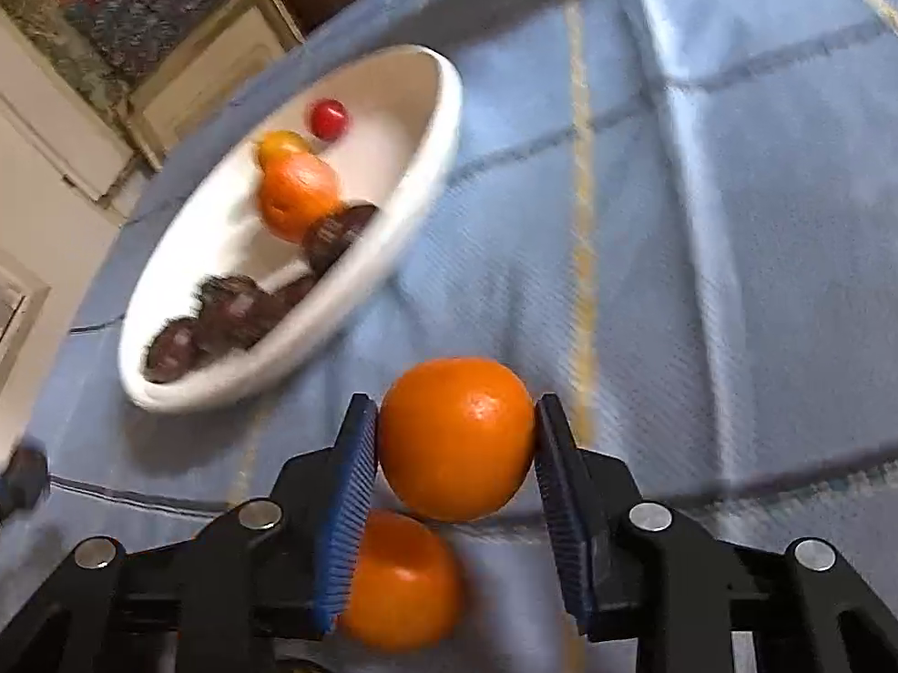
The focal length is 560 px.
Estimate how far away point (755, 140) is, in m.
0.177
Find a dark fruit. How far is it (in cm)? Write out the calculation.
Pixel: (329, 238)
Edges: (306, 260), (364, 203)
Apparent size = √((364 - 306)² + (260 - 203)²) = 81 px
Real size ≈ 3.6 cm
Depth = focal length · real size / apparent size = 560 · 3.6 / 81 = 24.9 cm
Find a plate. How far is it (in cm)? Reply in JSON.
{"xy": [390, 159], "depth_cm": 30.6}
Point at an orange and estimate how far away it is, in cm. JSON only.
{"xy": [455, 423], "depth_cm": 10.7}
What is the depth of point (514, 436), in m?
0.107
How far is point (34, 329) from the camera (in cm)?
109.3
